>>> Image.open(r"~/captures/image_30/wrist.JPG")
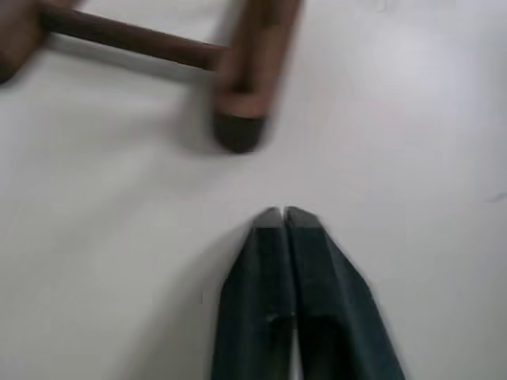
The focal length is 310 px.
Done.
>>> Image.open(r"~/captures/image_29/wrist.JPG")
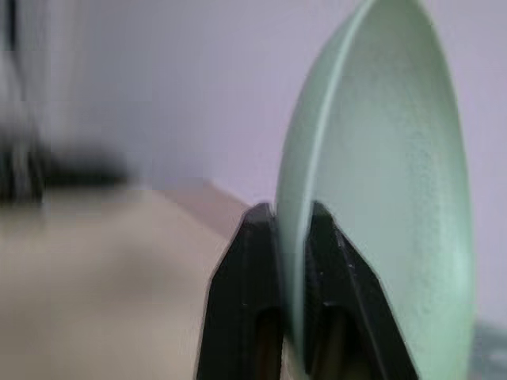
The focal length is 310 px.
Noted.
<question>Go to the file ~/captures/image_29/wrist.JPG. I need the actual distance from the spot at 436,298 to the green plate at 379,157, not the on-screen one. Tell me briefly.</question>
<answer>approx 94 millimetres</answer>
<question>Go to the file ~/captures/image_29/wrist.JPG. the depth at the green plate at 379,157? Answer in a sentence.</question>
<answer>I'd say 146 millimetres.</answer>
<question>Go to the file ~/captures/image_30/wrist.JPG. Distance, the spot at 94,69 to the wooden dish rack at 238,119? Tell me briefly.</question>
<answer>roughly 64 millimetres</answer>
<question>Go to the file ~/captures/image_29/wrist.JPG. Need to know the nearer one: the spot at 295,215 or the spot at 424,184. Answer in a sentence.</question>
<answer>The spot at 295,215 sits closer.</answer>
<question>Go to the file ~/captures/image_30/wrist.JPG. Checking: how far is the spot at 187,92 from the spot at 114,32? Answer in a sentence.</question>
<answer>They're about 31 millimetres apart.</answer>
